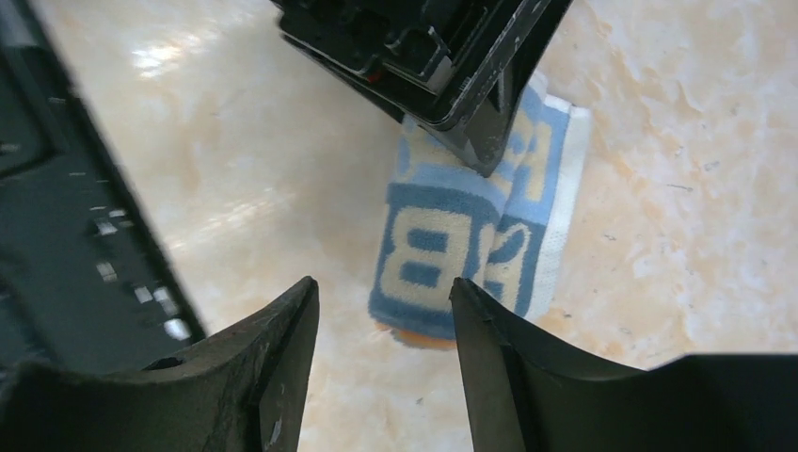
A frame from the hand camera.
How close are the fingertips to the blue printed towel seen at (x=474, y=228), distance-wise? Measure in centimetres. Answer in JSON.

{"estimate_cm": 4.8}

